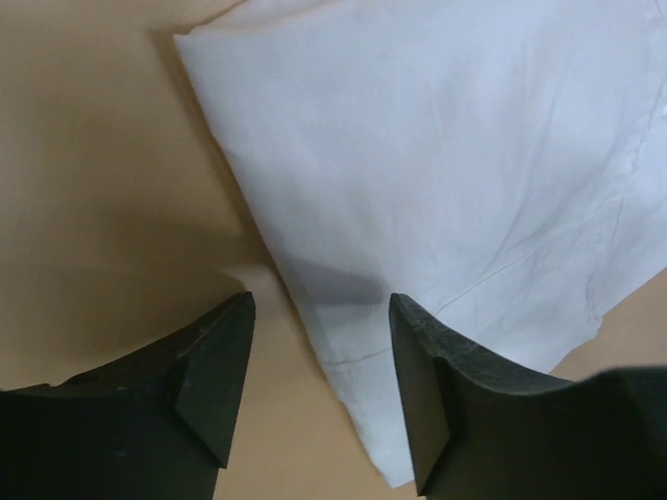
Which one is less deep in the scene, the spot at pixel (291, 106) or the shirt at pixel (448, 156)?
The spot at pixel (291, 106).

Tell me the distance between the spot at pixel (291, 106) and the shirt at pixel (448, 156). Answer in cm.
Approx. 7.1 centimetres.

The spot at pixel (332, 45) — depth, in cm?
Approx. 11.9 centimetres.

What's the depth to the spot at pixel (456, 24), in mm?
Approx. 138 millimetres.

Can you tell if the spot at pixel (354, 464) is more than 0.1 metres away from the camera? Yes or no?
Yes.

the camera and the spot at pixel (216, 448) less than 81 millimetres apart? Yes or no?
No.

